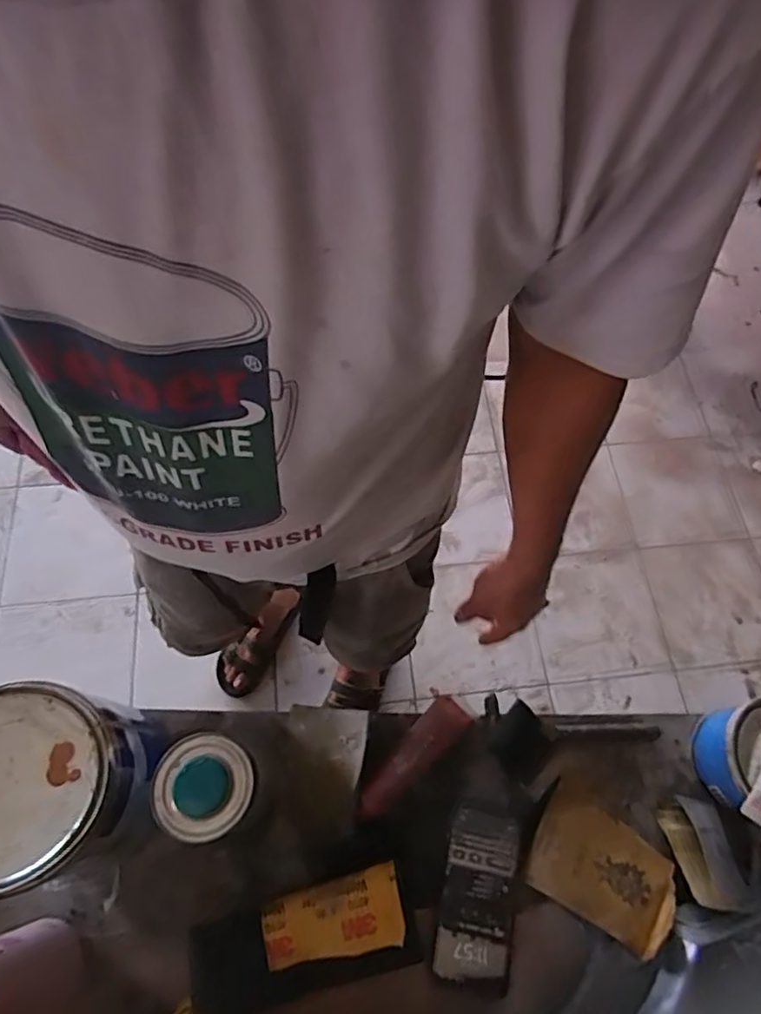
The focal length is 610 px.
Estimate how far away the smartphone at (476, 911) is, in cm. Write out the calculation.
Edges: (489, 809), (467, 986)
Actual size across the line of sight: about 19.2 cm
Size in pixels = sqrt((489 - 467)^2 + (986 - 809)^2) = 178 px
Depth = focal length * actual size / size in pixels = 610 * 19.2 / 178 = 65.8 cm
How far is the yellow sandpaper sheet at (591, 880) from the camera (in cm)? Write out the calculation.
Edges: (537, 823), (675, 913)
Actual size across the line of sight: about 18.0 cm
Size in pixels = sqrt((675 - 537)^2 + (913 - 823)^2) = 165 px
Depth = focal length * actual size / size in pixels = 610 * 18.0 / 165 = 66.5 cm
